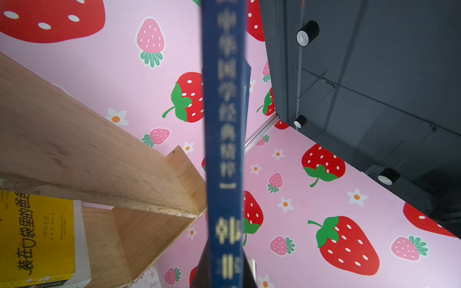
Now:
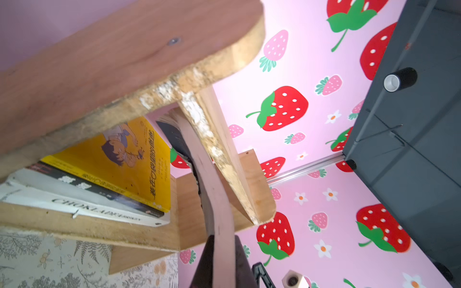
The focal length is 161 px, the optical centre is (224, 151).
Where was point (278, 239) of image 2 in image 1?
[248, 215]
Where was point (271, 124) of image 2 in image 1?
[193, 114]
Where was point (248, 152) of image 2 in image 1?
[175, 150]
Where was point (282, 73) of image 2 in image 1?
[175, 62]
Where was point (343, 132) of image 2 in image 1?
[266, 95]
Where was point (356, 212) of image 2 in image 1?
[301, 159]
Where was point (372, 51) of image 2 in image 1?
[249, 15]
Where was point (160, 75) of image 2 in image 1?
out of view
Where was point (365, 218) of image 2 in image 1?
[309, 161]
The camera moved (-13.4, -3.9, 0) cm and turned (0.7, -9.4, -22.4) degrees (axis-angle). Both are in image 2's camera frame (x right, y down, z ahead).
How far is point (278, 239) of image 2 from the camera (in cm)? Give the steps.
In image 1: (248, 215)
Lens distortion: small, but non-square pixels can throw off triangulation
Estimated depth ~ 73.4 cm
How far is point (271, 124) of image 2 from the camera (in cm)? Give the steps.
In image 1: (193, 114)
Lens distortion: small
Without the rotation = (193, 114) rotated by (-0.7, 9.4, 22.4) degrees = (235, 113)
Disparity in x = 235 - 271 = -36 px
Pixels from centre = 235 - 224 = 11 px
Depth = (focal length * move right - pixels from centre * move ahead) / disparity = (161 * (-13.4) - 11 * 0) / (-36) = (-2157.4 - 0) / (-36) = -2157.4 / (-36) = 59.9 cm
